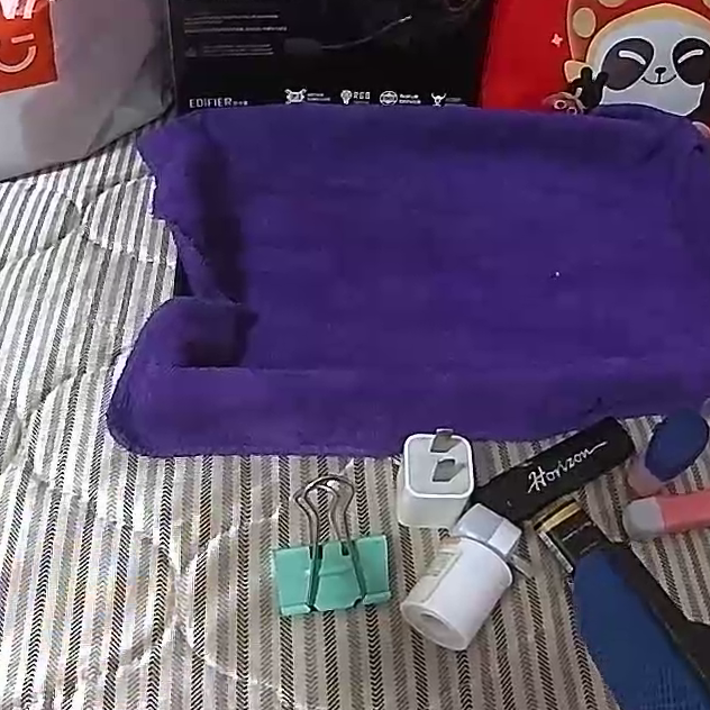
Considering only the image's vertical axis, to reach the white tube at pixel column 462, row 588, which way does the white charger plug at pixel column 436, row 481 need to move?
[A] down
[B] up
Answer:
A
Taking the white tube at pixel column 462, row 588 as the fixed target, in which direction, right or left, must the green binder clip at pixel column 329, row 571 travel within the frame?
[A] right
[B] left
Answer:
A
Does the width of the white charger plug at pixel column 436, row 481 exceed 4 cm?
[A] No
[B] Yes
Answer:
A
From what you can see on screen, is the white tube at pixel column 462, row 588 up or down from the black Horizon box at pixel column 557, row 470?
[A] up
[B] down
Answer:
B
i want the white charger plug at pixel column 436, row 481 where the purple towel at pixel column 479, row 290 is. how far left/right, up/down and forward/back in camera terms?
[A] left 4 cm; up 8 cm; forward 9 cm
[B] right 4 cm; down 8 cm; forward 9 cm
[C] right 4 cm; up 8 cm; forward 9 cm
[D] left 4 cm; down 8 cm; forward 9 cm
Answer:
C
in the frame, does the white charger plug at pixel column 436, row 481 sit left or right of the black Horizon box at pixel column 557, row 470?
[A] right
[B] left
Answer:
B
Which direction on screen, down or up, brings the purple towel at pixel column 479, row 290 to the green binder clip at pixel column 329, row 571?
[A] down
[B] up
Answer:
A
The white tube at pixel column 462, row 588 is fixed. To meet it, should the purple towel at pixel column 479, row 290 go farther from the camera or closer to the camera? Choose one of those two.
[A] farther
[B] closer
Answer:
B
